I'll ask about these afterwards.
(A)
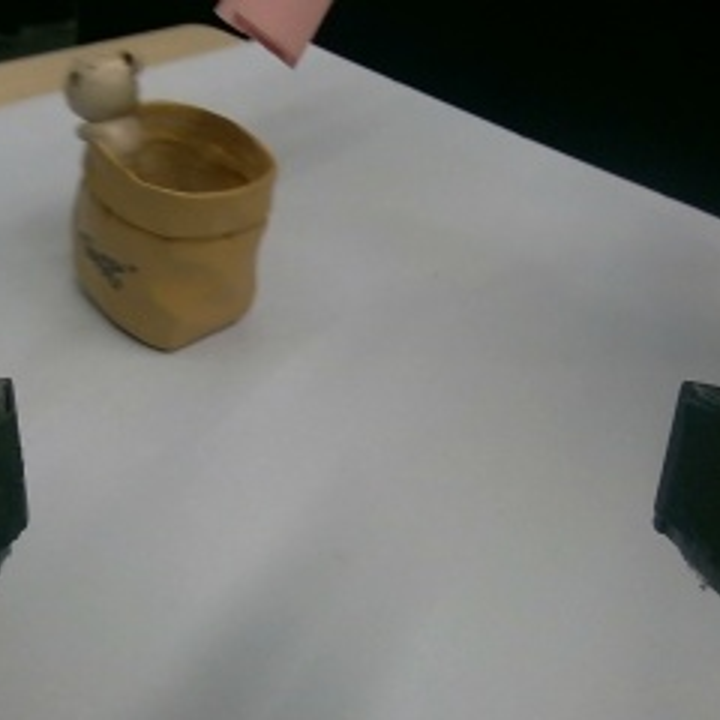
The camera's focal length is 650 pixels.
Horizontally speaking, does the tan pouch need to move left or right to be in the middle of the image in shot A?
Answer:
Right.
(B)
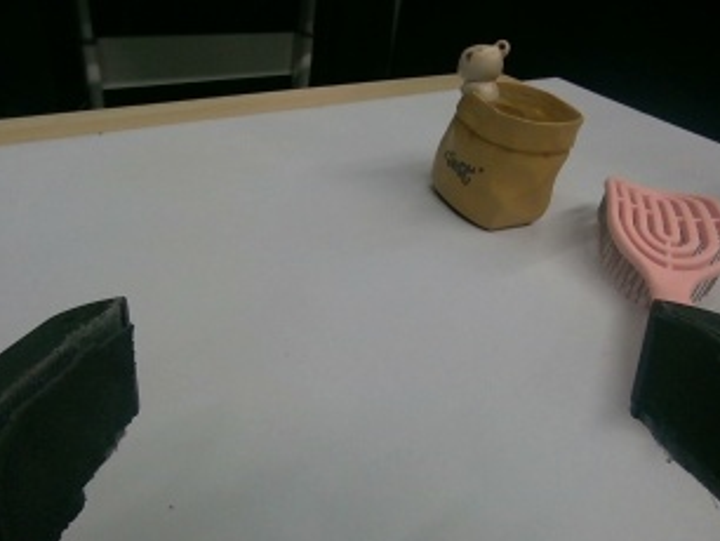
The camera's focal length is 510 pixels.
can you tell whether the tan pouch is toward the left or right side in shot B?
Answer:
Right.
